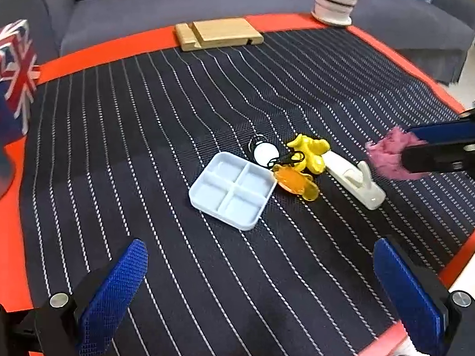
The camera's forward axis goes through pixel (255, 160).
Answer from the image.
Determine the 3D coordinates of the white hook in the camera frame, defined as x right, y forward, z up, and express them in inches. 3.4, 9.7, -0.5
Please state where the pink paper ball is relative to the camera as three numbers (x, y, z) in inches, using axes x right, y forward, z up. 3.4, 7.0, 0.3
